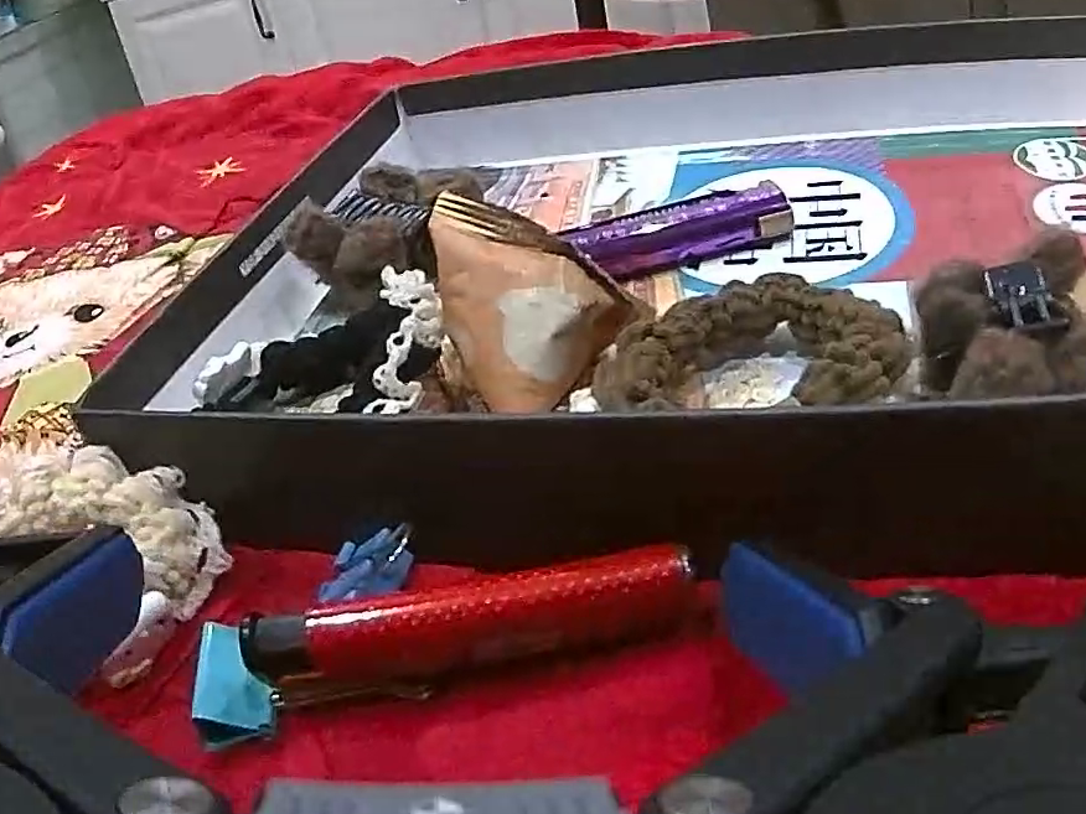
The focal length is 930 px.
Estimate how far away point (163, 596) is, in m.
0.186
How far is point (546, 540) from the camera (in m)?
0.178
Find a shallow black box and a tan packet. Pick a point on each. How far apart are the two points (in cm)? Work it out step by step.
Shallow black box: at (280, 491), depth ≈ 19.9 cm
Tan packet: at (528, 312), depth ≈ 21.3 cm
Offset across the image ≈ 6.8 cm
Depth offset = 21.3 − 19.9 = 1.4 cm
Total distance = √(offset across the image² + depth offset²) = √(6.8² + 1.4²) = 6.9 cm
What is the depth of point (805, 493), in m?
0.149
